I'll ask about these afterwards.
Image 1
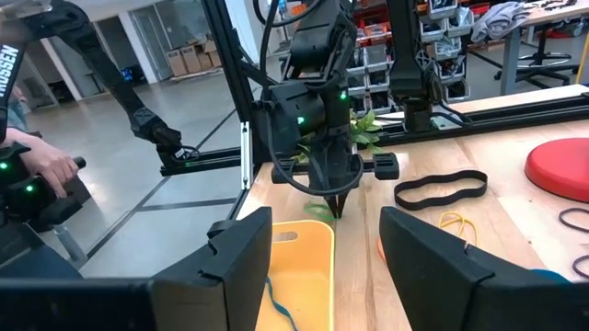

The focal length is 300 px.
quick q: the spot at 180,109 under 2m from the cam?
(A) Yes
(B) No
(B)

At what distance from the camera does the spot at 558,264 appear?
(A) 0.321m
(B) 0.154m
(A)

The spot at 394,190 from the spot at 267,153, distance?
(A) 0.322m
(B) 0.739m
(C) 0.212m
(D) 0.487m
(A)

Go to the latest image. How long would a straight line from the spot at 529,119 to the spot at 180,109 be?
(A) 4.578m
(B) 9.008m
(A)

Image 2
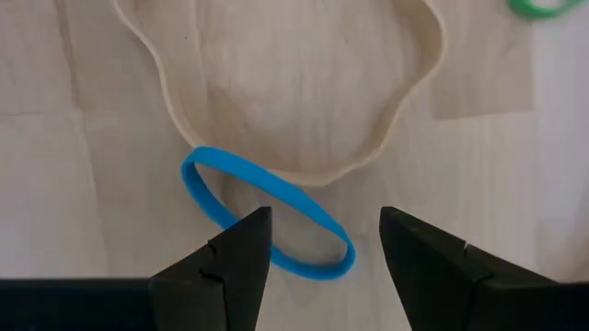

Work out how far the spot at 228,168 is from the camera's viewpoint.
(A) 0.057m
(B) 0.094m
(B)

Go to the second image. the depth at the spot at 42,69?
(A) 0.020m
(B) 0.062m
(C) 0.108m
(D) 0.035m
(C)

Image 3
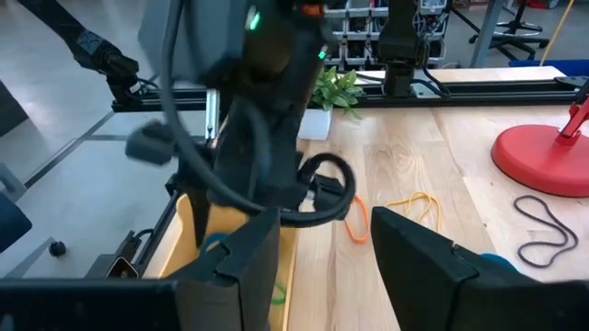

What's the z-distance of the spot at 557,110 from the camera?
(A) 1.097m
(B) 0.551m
(B)

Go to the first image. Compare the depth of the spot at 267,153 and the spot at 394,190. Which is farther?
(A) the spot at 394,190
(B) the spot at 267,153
(B)

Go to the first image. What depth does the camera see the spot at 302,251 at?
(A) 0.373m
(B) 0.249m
(A)

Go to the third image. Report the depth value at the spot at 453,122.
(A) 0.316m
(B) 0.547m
(B)

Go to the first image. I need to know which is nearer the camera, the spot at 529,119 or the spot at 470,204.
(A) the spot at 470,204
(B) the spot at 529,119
(A)

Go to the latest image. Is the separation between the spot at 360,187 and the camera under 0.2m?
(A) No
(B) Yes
(A)

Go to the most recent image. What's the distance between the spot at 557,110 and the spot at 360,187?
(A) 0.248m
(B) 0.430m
(B)

